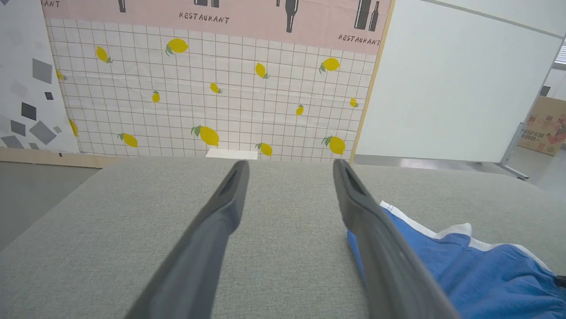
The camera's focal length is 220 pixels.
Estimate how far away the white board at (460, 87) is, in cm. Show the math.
Actual span ≈ 78.1 cm
Endpoints: (442, 158), (480, 15)
Span in pixels = √((480 − 442)² + (158 − 15)²) = 148 px
Depth = focal length × actual span / span in pixels = 220 × 78.1 / 148 = 116.1 cm
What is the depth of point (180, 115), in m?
0.888
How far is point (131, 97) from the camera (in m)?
0.837
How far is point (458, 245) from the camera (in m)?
0.270
